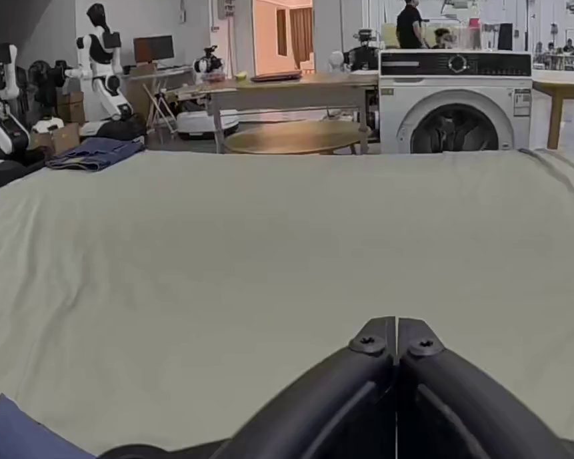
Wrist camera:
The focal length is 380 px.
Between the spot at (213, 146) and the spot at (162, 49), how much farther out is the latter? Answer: About 1429 mm.
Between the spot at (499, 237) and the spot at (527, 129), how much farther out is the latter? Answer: About 671 mm.
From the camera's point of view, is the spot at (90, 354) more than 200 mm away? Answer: Yep.
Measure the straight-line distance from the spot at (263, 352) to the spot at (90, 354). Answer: About 201 mm.
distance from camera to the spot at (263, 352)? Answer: About 382 mm.
